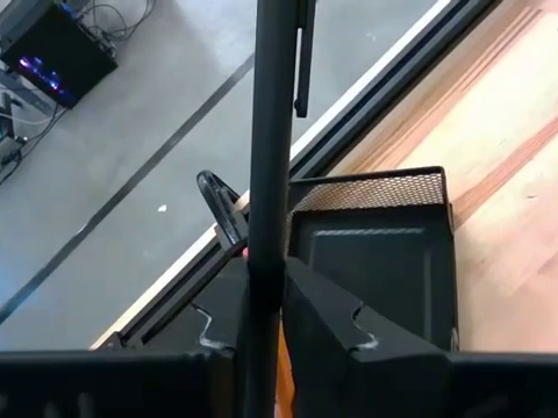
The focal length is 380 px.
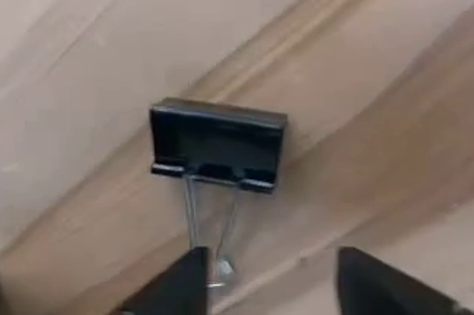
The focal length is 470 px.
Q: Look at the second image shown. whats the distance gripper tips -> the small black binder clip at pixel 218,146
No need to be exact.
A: 0.04 m
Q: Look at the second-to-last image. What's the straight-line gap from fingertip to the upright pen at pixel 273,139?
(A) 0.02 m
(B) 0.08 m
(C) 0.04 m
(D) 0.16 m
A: (C)
